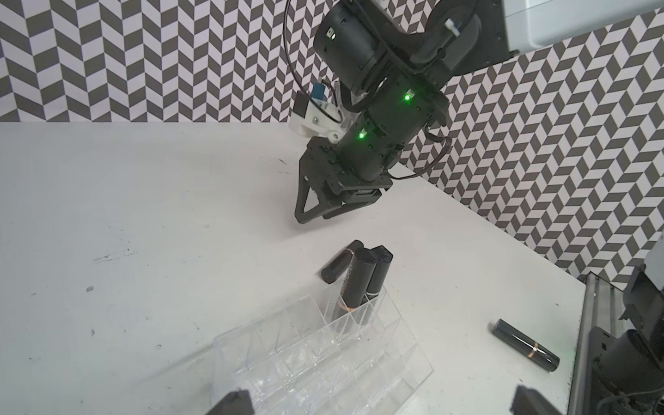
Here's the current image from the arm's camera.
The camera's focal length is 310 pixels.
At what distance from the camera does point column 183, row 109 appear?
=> That's 61.5 centimetres.
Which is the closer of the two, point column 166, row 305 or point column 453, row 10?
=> Point column 453, row 10 is closer to the camera.
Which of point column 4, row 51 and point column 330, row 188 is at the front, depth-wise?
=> Point column 330, row 188 is in front.
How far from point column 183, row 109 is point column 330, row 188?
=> About 41.5 centimetres, straight-line.
